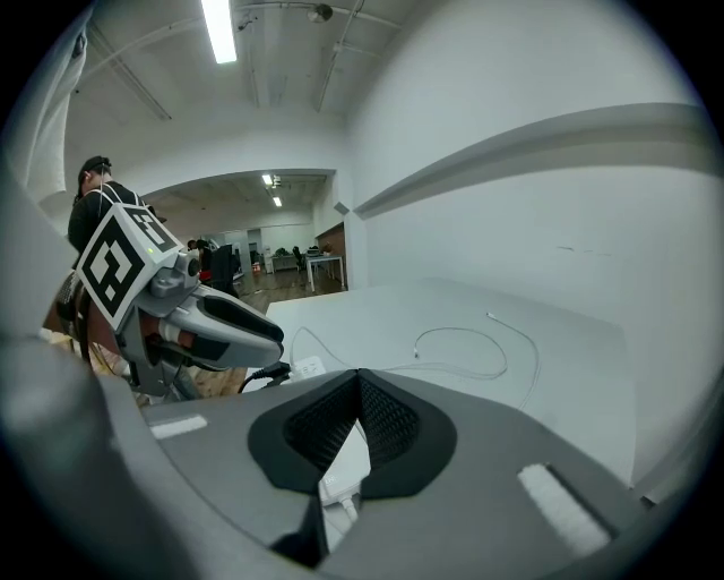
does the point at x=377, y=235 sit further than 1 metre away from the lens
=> Yes
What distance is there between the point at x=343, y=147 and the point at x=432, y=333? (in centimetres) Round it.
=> About 313 centimetres
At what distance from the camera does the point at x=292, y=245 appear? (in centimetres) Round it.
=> About 564 centimetres
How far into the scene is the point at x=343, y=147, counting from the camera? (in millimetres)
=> About 2345 millimetres
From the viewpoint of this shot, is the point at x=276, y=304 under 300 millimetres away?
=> No
